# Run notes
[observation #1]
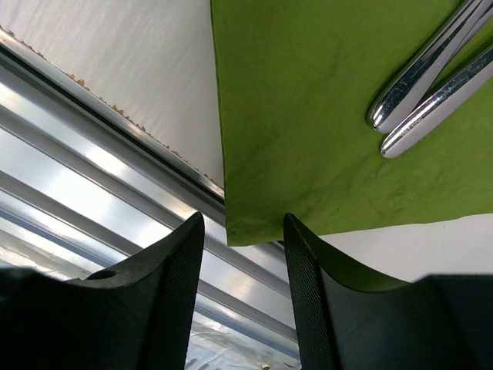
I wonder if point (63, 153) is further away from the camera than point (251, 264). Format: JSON {"estimate": false}
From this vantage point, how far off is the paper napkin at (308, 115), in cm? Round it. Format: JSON {"estimate_cm": 14}
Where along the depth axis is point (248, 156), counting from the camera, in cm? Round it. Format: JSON {"estimate_cm": 14}
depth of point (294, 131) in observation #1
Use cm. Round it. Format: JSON {"estimate_cm": 14}
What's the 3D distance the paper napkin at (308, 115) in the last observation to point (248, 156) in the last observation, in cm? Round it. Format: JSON {"estimate_cm": 3}
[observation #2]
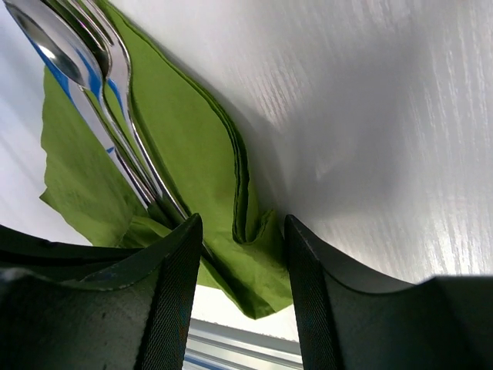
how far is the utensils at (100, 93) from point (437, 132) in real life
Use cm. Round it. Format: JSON {"estimate_cm": 15}
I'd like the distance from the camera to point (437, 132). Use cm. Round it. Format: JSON {"estimate_cm": 10}
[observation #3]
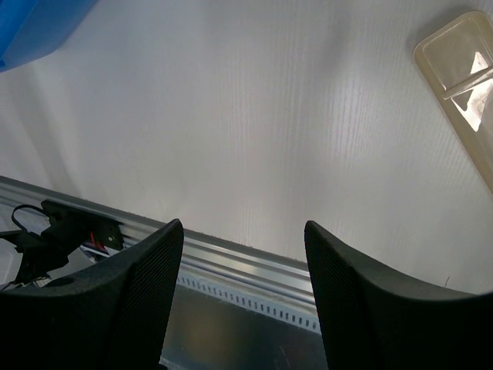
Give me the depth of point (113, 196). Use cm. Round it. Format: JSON {"estimate_cm": 52}
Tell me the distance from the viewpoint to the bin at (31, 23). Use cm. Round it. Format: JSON {"estimate_cm": 27}
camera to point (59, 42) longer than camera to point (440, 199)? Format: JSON {"estimate": true}
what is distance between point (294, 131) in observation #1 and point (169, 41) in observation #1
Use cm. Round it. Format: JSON {"estimate_cm": 6}
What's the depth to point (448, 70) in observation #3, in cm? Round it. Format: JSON {"estimate_cm": 23}
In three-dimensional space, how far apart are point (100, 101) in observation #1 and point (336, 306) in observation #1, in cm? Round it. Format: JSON {"estimate_cm": 12}
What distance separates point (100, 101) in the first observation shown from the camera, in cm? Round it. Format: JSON {"estimate_cm": 13}
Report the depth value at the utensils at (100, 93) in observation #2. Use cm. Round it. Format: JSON {"estimate_cm": 16}
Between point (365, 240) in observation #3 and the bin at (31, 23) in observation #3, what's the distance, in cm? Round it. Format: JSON {"estimate_cm": 41}
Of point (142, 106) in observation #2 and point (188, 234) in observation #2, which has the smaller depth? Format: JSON {"estimate": "point (188, 234) in observation #2"}
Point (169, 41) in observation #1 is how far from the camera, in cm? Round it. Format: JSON {"estimate_cm": 12}
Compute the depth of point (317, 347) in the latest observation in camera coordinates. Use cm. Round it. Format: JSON {"estimate_cm": 51}
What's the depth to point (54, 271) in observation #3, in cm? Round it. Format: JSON {"estimate_cm": 60}
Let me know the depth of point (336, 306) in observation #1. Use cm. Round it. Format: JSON {"estimate_cm": 6}
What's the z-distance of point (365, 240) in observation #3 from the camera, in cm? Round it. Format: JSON {"estimate_cm": 36}
